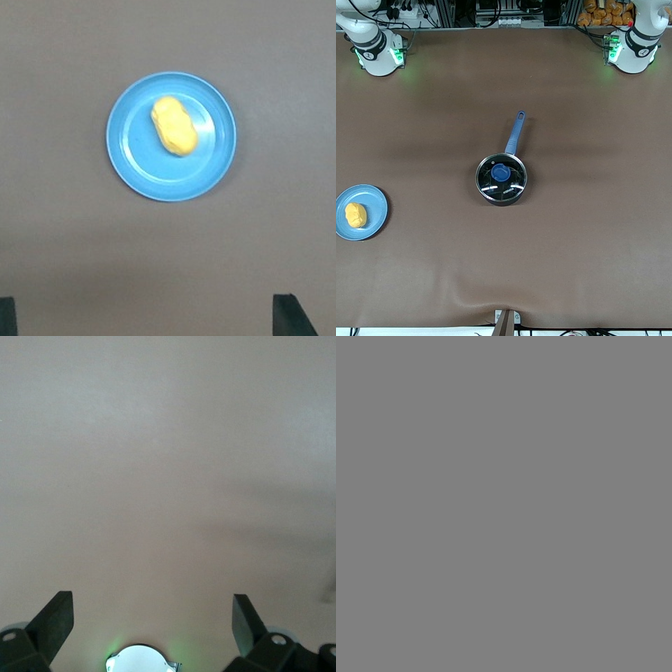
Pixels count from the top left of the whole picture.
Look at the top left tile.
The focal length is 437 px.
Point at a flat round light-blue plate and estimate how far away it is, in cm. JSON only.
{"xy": [137, 166], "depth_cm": 67.5}
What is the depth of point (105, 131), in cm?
68.8
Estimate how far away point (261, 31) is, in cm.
68.8
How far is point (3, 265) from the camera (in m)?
0.684
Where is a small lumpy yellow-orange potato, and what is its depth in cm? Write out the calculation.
Location: (174, 125)
Edge pixels: (162, 98), (187, 155)
Size in the image = sqrt((187 - 162)**2 + (155 - 98)**2) = 62 px
True size ~ 9.1 cm
Distance = focal length * true size / size in the image = 437 * 9.1 / 62 = 64.1 cm
